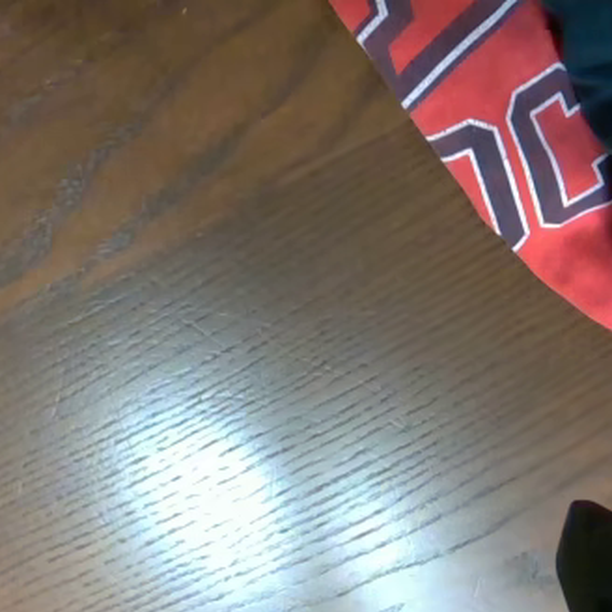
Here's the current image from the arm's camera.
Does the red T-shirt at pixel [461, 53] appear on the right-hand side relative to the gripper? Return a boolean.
True
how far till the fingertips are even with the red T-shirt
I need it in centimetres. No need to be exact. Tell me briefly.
About 13 centimeters along the axis.
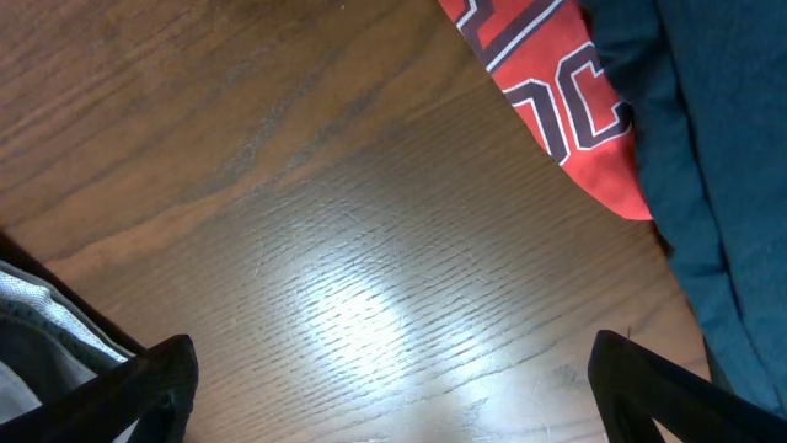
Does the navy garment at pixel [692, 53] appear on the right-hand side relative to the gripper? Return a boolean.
True
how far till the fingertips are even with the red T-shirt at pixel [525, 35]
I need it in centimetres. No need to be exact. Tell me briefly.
About 13 centimeters along the axis.
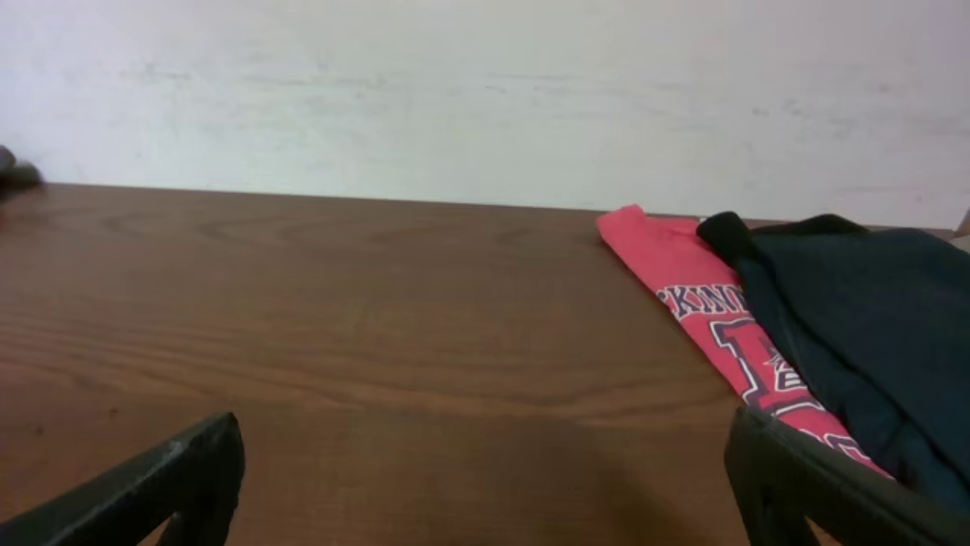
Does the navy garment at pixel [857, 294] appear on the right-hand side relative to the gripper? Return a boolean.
True
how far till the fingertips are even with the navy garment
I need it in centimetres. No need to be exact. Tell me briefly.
About 27 centimeters along the axis.
